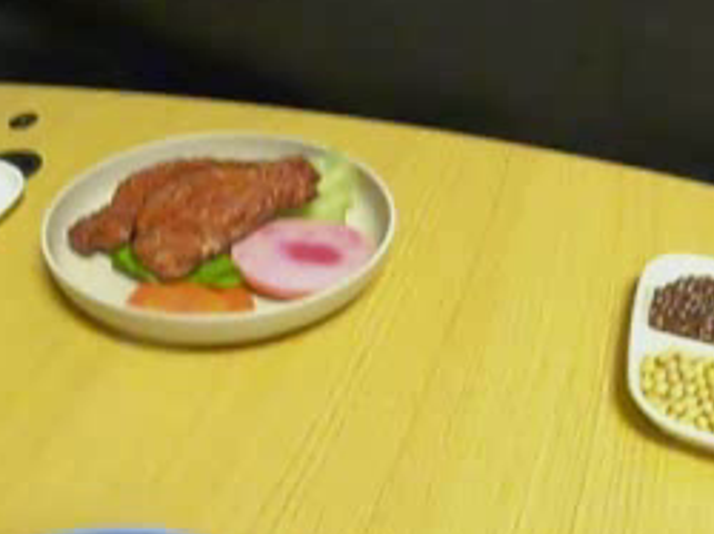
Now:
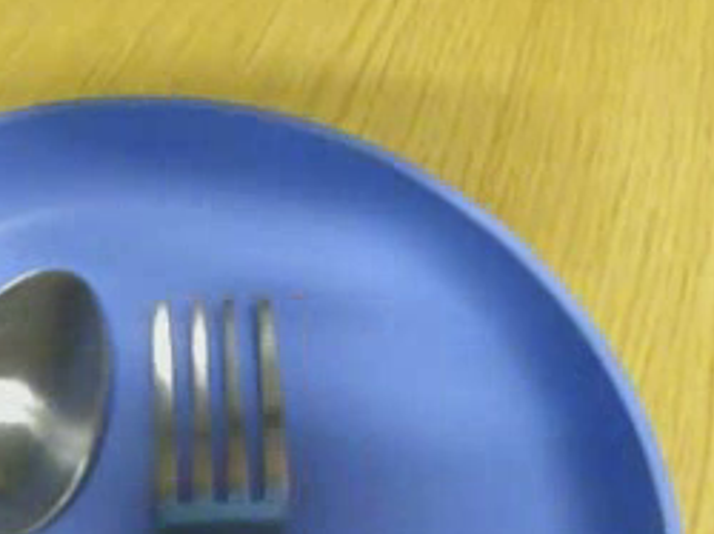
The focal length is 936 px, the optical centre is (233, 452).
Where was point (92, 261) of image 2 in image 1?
out of view
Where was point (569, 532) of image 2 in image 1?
out of view
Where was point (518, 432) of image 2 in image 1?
out of view
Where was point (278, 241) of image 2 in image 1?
out of view
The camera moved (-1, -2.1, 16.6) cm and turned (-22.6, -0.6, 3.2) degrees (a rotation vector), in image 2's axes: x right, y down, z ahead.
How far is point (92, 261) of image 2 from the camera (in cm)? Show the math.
Match in image 1: out of view, so can't triangulate
Depth ≈ 19.5 cm
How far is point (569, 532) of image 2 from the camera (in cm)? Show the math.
Match in image 1: out of view, so can't triangulate
Depth ≈ 16.1 cm
